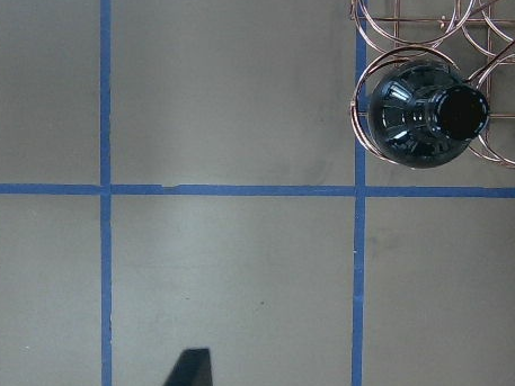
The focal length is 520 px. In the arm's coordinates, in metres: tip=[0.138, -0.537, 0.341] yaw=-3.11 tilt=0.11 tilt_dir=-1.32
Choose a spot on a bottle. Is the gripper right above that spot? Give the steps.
Bottle: pixel (427, 115)
Spot straight below the gripper: (351, 230)
Error right in the image ≈ 0.035 m
Error up in the image ≈ 0.083 m
Image right, in the arm's axes = (cos(yaw), sin(yaw)) = (cos(-3.11), sin(-3.11)) = (-1.000, -0.032)
Image up, in the arm's axes = (-sin(yaw), cos(yaw)) = (0.032, -1.000)
Move = error right * image right + error up * image up = 0.035 * (-1.000, -0.032) + 0.083 * (0.032, -1.000) = (-0.032, -0.084) m
New position = tip + move = (0.138, -0.537) + (-0.032, -0.084) = (0.106, -0.621) m
Distance to move = sqrt((-0.032)^2 + (-0.084)^2) = 0.090 m
Lined up (within 0.02 m)? 0.090 >= 0.02, so no
